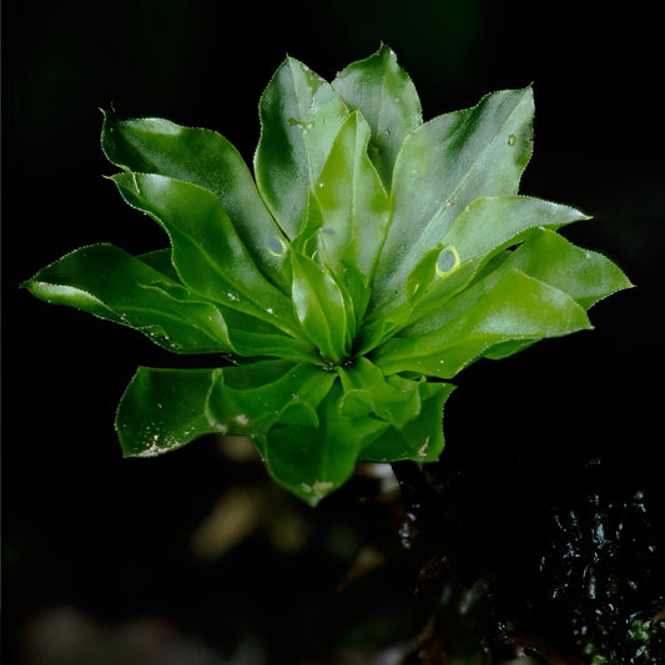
[request] Estimate the real-world distance between the rosette of leaves near (330,270) and the dark green leaf near (216,403). Reply in plain English.
[reply] About 6 millimetres apart.
[request] Estimate the rosette of leaves near (330,270)'s real width, not how big it looks in the image. Reply in plain English.
[reply] I'd say 16 millimetres.
